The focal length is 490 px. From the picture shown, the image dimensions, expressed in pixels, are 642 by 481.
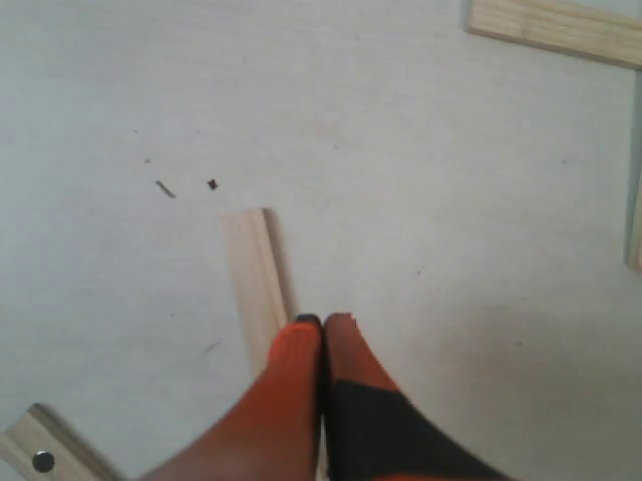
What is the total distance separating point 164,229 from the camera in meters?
0.188

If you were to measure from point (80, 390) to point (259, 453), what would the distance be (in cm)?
14.9

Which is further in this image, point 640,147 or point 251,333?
point 640,147

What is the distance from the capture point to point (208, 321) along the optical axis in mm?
191

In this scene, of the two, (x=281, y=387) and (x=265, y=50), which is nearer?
(x=281, y=387)

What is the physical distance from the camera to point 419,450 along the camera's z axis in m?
0.065

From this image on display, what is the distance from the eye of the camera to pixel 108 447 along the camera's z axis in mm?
186

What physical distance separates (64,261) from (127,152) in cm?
4.6

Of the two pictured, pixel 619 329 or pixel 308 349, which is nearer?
pixel 308 349

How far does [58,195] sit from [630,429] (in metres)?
0.254

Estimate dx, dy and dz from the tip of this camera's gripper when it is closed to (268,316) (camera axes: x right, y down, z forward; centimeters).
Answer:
(-2.2, 0.7, 7.4)

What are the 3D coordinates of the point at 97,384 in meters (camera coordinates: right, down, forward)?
(-0.082, 0.062, 0.185)

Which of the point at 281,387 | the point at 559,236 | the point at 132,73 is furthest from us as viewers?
the point at 559,236

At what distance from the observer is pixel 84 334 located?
7.26 inches

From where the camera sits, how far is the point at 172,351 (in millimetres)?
189

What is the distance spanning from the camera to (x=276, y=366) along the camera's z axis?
9.0 cm

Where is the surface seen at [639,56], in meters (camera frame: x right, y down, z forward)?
(0.135, -0.068, 0.210)

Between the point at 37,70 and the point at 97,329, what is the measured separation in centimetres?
9.7

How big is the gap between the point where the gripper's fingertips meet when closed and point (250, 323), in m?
0.079

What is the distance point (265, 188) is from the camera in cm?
19.3

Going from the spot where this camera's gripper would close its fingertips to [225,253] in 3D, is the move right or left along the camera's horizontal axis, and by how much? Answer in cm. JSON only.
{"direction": "left", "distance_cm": 3.8}

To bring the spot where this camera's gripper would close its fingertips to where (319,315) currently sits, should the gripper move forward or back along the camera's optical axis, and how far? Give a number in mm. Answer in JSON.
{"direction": "forward", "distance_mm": 78}

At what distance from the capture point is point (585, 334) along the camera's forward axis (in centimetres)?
21.4

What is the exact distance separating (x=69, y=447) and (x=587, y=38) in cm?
25.6

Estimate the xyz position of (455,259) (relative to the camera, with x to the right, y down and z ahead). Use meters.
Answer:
(0.057, 0.017, 0.205)

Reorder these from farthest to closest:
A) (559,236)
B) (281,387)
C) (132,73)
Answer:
(559,236) → (132,73) → (281,387)

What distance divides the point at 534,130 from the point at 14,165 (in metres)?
0.203
